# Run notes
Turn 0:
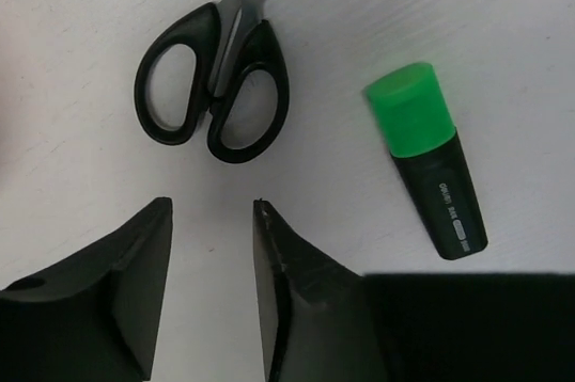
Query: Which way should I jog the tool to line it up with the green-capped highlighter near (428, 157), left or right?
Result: right
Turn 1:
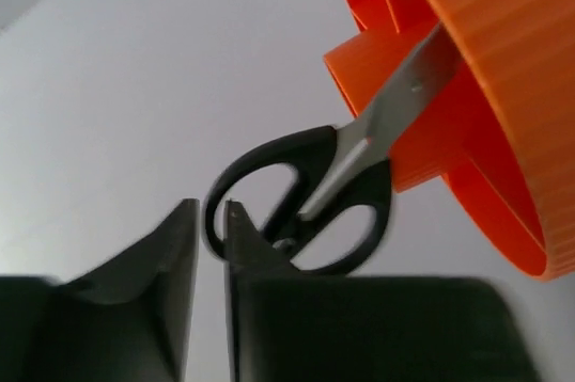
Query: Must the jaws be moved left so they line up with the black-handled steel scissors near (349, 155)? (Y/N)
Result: N
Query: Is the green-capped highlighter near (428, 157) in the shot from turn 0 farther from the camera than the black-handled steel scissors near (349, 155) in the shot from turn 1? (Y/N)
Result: Y
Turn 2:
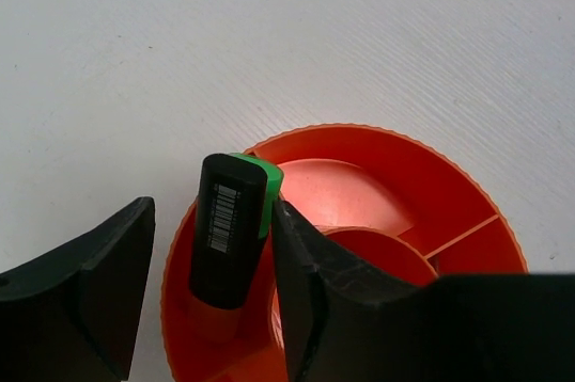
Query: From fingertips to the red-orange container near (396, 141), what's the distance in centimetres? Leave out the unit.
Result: 8.8
